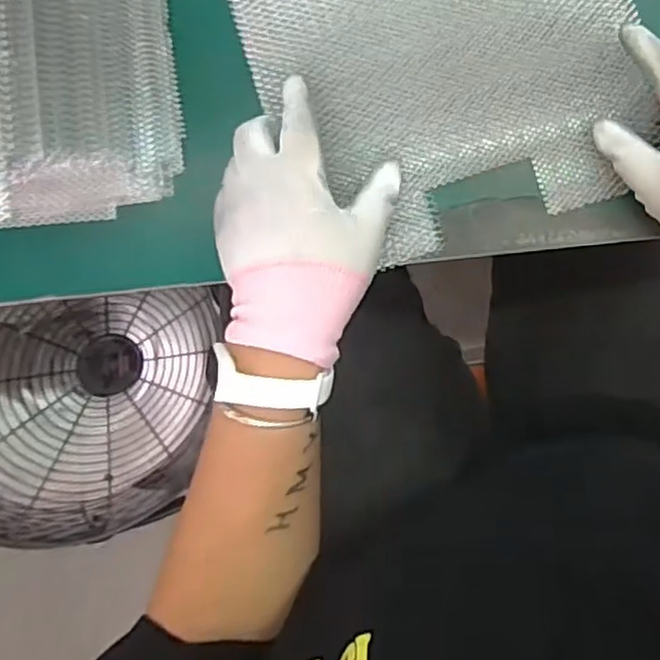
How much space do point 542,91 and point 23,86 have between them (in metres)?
0.292

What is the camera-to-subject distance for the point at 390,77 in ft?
1.342

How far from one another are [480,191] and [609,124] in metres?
0.093

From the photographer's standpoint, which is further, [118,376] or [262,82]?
[118,376]

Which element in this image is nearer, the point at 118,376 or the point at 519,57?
the point at 519,57

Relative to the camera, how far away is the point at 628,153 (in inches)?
13.84

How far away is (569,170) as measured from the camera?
393 millimetres

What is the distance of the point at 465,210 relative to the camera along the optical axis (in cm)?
41.3

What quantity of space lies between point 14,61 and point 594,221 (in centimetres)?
33.1

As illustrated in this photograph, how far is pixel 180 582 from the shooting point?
41.0cm

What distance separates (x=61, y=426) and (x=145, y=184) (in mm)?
590

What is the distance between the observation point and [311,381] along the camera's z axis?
0.375 m

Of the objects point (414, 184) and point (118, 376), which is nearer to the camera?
point (414, 184)

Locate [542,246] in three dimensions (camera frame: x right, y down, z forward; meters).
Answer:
(0.140, -0.054, 0.407)

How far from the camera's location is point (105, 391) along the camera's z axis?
969mm

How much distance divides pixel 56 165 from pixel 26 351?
616 mm

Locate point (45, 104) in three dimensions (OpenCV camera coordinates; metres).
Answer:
(-0.136, -0.114, 0.337)

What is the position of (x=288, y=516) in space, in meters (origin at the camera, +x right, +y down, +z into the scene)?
(-0.018, 0.099, 0.403)

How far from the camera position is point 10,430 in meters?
0.911

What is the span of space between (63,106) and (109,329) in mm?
637

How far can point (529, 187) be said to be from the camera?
402 millimetres
